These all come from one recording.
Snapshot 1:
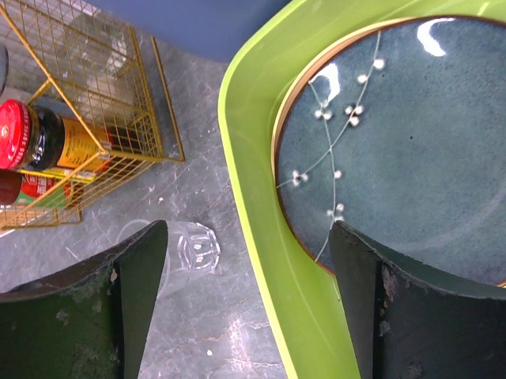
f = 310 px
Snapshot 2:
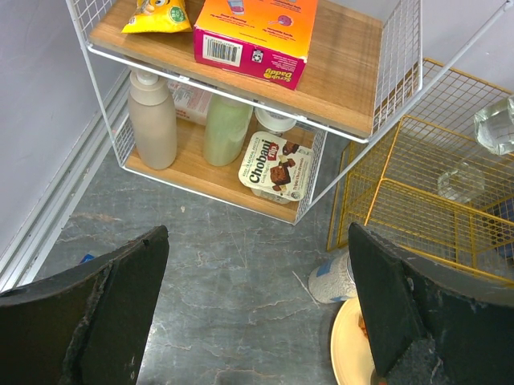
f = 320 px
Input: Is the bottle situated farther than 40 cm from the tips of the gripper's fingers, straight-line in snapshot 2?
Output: No
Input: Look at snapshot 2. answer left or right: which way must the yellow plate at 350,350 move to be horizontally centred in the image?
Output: Left
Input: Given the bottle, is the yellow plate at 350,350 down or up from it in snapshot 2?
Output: Down
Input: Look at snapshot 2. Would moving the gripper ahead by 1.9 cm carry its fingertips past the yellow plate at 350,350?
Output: No
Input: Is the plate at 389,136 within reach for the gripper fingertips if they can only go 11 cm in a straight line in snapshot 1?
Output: No
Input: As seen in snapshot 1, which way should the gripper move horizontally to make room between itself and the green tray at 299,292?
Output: Left
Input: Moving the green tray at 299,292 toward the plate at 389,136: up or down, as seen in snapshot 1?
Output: Up
